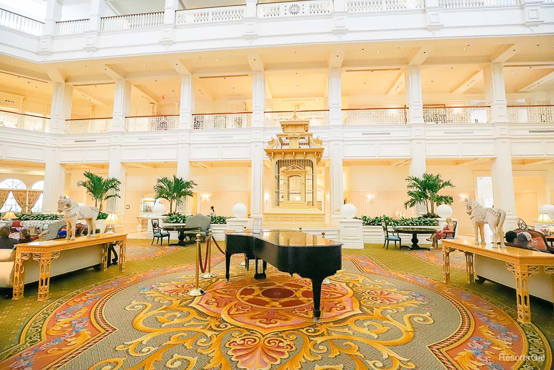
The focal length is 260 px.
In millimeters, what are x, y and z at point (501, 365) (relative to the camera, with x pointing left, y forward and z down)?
(-1667, 1904, 1336)

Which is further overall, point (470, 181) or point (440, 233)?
point (470, 181)

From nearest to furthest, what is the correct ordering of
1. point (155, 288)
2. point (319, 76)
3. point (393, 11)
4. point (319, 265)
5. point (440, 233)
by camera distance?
point (319, 265), point (155, 288), point (440, 233), point (393, 11), point (319, 76)

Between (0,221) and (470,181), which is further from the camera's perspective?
(470,181)

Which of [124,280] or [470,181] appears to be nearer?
[124,280]

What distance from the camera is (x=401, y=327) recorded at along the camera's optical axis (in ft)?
8.18

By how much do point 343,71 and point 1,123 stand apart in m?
15.0

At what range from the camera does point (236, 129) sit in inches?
435

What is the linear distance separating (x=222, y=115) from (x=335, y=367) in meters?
11.0

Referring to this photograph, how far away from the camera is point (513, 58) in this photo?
35.1ft

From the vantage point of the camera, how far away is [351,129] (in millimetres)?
10656

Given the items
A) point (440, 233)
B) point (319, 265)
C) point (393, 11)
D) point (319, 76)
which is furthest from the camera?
point (319, 76)

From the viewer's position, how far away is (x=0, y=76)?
39.8 ft

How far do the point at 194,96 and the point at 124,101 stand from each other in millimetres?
3262

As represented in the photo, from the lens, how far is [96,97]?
14688mm

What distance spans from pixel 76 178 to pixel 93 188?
25.0 ft

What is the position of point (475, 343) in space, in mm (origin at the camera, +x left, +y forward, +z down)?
(-1701, 2207, 1360)

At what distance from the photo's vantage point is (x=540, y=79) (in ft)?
40.1

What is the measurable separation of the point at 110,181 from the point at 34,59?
19.4 ft

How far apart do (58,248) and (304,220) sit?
5.84 m

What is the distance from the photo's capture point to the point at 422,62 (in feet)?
34.7

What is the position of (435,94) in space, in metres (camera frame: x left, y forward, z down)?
(-8.61, 13.97, -4.89)

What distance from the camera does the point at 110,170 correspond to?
1146 cm
